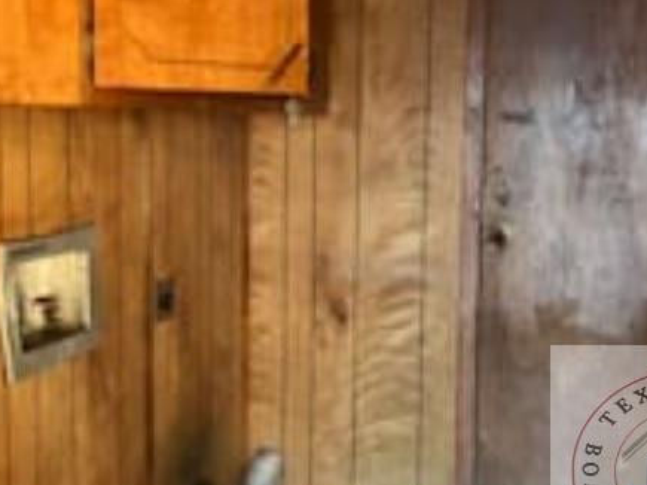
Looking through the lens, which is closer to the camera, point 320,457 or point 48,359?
point 48,359

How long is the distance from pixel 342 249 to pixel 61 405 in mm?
1158

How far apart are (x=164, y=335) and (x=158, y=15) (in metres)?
1.17

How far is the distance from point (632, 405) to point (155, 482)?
4.63ft

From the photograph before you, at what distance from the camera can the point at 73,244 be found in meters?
2.14

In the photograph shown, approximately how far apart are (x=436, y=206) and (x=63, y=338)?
4.11ft

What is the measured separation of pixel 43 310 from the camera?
2.06m

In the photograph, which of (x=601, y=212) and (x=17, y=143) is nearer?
(x=17, y=143)

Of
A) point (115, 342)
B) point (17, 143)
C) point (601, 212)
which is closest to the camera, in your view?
point (17, 143)

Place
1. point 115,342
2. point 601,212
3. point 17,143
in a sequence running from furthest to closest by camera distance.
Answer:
point 601,212, point 115,342, point 17,143

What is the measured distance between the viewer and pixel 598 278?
2.82m

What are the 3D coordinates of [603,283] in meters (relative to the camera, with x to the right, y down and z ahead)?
(0.82, 0.12, 2.82)

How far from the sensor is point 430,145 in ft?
9.56

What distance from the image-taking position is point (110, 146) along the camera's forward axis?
2.29 m

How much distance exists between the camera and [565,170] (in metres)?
2.81

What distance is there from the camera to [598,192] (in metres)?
2.79

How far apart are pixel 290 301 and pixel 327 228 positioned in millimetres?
275

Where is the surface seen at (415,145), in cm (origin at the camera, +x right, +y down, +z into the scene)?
(28, -30, 293)

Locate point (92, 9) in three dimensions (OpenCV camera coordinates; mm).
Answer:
(-374, -378, 1572)

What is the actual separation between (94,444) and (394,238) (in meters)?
1.15

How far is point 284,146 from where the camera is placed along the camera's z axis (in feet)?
10.1

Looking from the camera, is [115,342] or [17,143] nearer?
[17,143]

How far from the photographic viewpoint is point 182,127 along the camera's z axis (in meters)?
2.67
